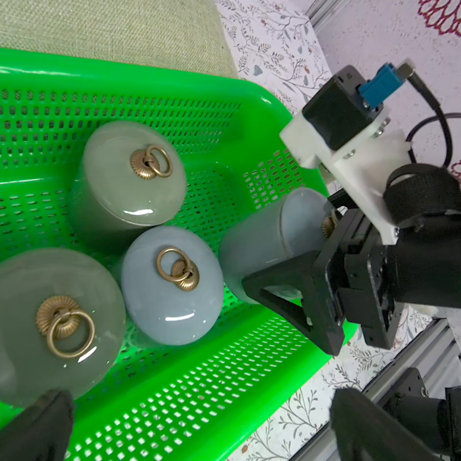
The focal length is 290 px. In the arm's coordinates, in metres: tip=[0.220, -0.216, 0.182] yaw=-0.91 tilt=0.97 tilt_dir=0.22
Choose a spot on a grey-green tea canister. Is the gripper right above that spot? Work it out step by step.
Grey-green tea canister: at (44, 322)
Spot straight below the gripper: (128, 386)
Error right in the image: about -0.047 m
Error up in the image: about 0.029 m
Image right, in the arm's axes = (cos(yaw), sin(yaw)) = (cos(-0.91), sin(-0.91)) = (0.614, -0.790)
Image up, in the arm's axes = (-sin(yaw), cos(yaw)) = (0.790, 0.614)
Move = error right * image right + error up * image up = -0.047 * (0.614, -0.790) + 0.029 * (0.790, 0.614) = (-0.006, 0.055) m
New position = tip + move = (0.220, -0.216) + (-0.006, 0.055) = (0.214, -0.161) m
Length of the move = sqrt((-0.006)^2 + 0.055^2) = 0.055 m
Lined up (within 0.02 m)? 0.055 >= 0.02, so no
